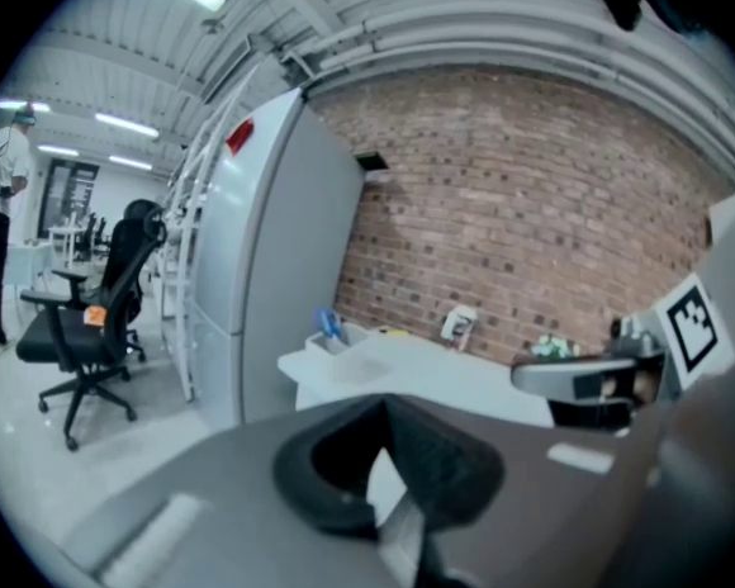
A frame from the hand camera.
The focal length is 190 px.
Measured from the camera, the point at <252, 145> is 51 cm away.
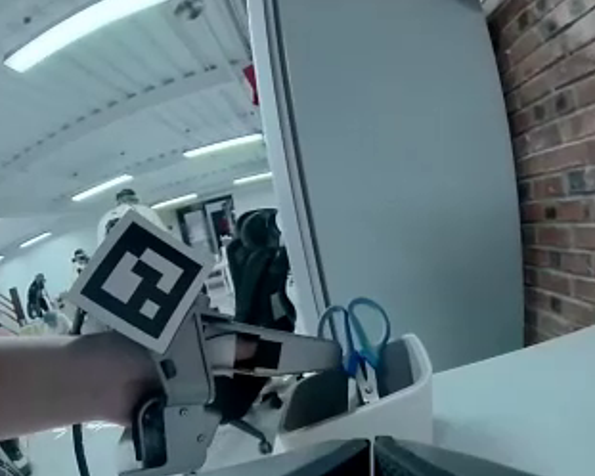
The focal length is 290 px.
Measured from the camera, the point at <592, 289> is 39 cm away.
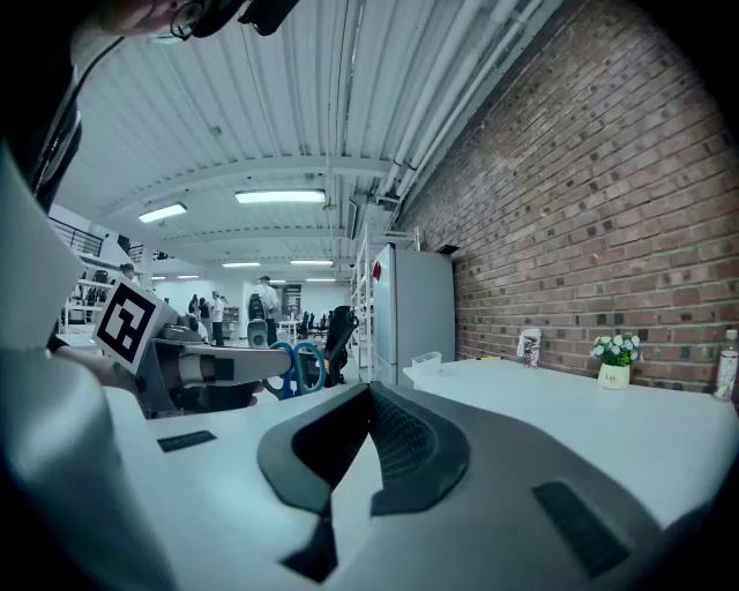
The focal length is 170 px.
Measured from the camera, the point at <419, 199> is 196 cm away.
